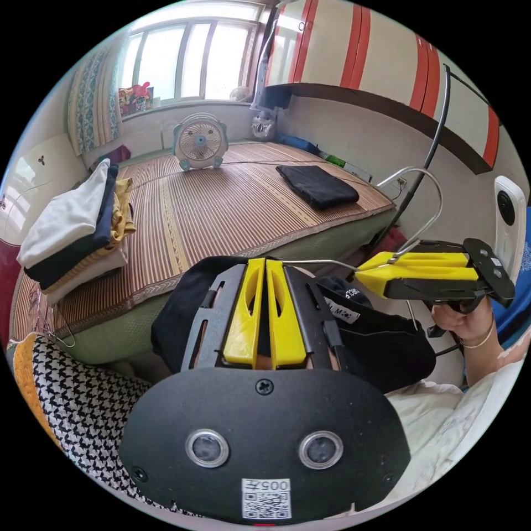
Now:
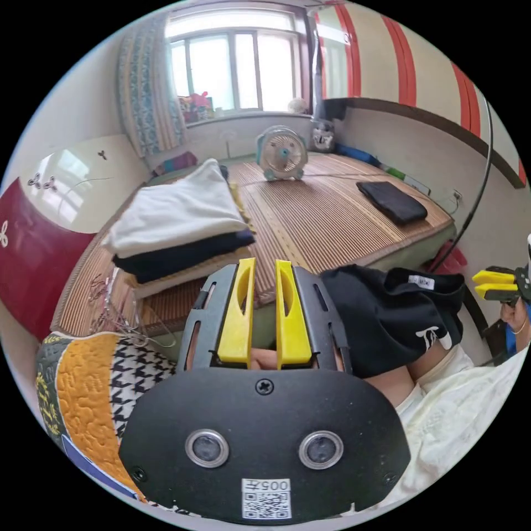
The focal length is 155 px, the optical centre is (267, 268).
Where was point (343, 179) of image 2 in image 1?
[268, 165]
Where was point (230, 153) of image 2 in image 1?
[164, 144]
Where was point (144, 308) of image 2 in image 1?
[58, 314]
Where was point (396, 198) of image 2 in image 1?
[320, 181]
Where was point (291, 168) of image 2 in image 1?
[209, 156]
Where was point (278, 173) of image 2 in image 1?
[194, 163]
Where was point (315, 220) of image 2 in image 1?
[212, 209]
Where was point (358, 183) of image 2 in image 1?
[277, 168]
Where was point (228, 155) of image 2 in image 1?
[162, 146]
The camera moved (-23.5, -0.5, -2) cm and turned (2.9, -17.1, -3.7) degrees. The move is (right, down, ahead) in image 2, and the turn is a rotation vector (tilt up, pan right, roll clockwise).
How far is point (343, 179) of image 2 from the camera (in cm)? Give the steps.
Match in image 1: (268, 165)
Lens distortion: too large to triangulate
Depth by eye ≈ 100.6 cm
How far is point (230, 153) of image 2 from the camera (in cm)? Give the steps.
Match in image 1: (164, 144)
Lens distortion: too large to triangulate
Depth by eye ≈ 170.0 cm
